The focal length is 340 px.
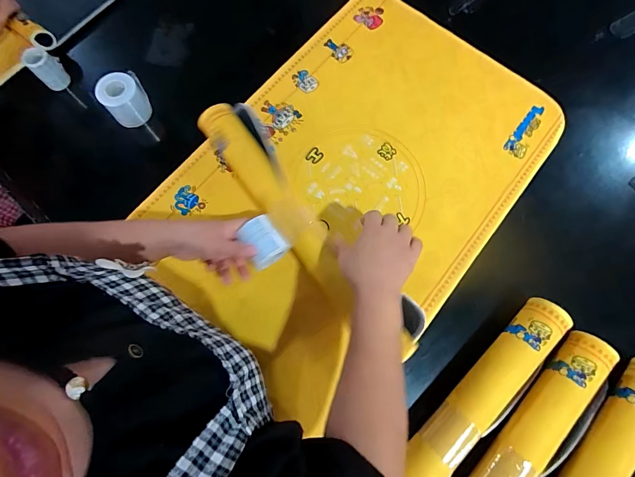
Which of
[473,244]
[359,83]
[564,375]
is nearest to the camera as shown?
[564,375]

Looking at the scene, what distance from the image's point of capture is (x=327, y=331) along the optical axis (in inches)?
21.10

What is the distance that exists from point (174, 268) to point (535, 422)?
1.888ft

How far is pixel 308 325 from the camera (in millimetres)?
544

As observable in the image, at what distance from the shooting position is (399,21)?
68.0 cm

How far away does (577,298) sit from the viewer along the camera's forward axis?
570 millimetres

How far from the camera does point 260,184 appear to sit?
59.4 cm

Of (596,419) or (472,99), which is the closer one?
(596,419)

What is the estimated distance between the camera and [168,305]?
0.340 meters

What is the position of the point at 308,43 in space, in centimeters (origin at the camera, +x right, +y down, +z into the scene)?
(-1.8, -38.4, 67.3)

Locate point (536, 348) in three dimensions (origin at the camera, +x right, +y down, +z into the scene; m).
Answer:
(0.306, 0.154, 0.477)

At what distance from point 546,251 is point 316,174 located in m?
0.422

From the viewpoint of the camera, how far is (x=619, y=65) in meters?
0.679

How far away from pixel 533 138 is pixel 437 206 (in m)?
0.236

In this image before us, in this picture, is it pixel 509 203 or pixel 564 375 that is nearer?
pixel 564 375

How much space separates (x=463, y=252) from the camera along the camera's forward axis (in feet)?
1.870

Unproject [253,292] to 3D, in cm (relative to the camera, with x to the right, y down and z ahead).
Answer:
(-10.5, 8.8, 56.0)

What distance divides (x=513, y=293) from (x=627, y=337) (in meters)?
0.184

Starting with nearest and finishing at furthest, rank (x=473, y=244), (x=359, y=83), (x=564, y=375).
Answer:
(x=564, y=375) → (x=473, y=244) → (x=359, y=83)

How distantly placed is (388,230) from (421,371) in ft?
0.756

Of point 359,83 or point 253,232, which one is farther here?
point 359,83

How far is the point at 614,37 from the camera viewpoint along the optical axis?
68.7cm

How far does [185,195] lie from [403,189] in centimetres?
38.0
